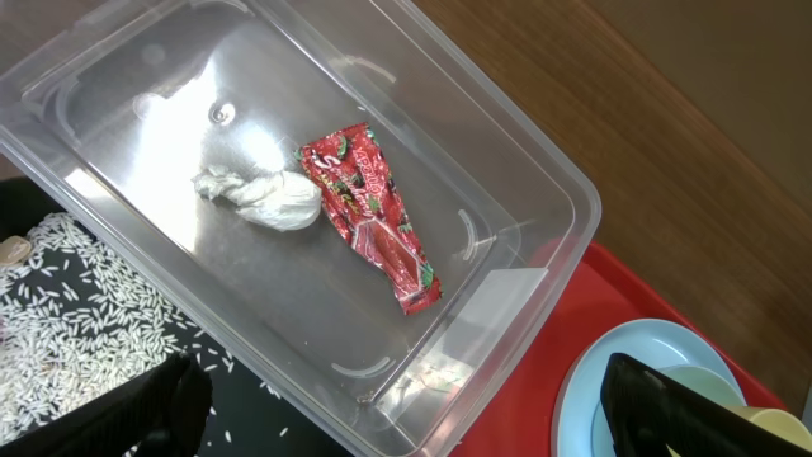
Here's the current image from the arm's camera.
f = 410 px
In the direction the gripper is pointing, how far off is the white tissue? around 15.6 cm
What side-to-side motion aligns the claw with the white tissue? left 7.7 cm
